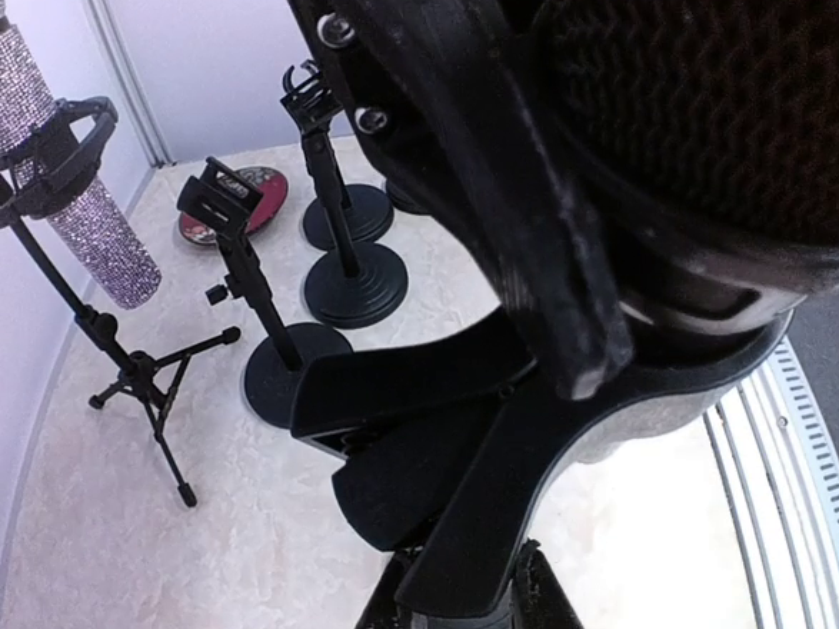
Operator: how far from the black round-foot stand at (272, 386) are the gripper tips right now
[m] Digits only.
Robot: 0.390
Operator: How far left or right, up or down, and forward or back must the fingertips move to reach the microphone at (96, 232)? [m] Digits only. Positive means right and up and forward.
Robot: (-0.200, 0.033, 0.164)
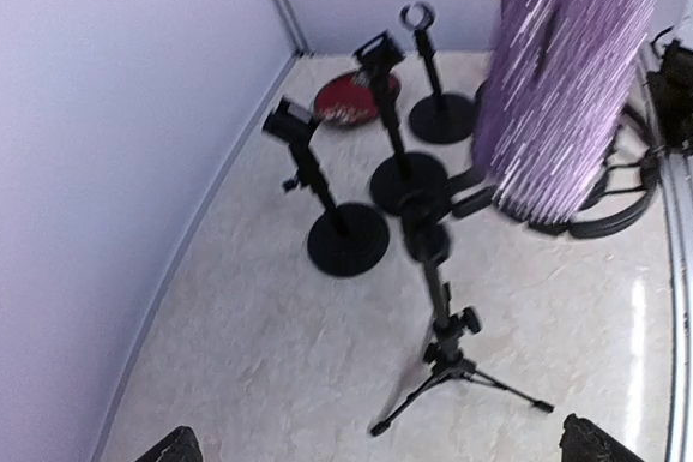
Operator: how far from the tripod stand at (416, 223) are the gripper tips right now
[m] Digits only.
Robot: 0.114
